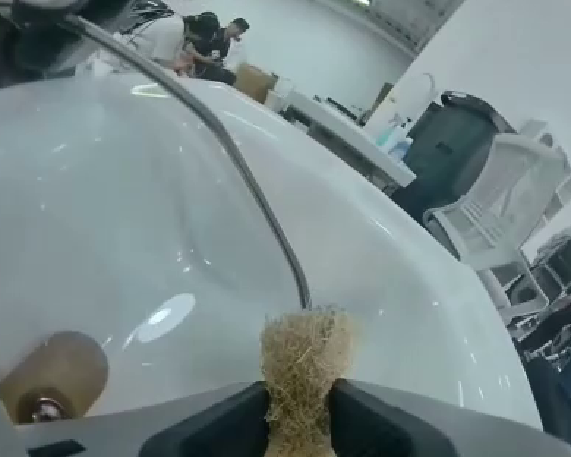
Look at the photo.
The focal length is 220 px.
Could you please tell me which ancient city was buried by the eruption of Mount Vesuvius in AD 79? Pompeii was buried by the eruption of Mount Vesuvius in AD 79.
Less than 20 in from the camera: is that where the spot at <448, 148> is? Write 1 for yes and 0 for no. 0
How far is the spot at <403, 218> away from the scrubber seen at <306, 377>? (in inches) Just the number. 7.6
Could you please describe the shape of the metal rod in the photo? The metal rod is long, thin and curved.
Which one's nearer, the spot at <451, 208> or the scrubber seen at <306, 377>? scrubber seen at <306, 377>
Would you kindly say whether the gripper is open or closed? The gripper is closed around a tan, bristly object.
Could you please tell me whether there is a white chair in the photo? Yes, there is a white chair on the right side of the photo.
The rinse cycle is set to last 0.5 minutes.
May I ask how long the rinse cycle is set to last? The rinse cycle is set to last 0.5 minutes.
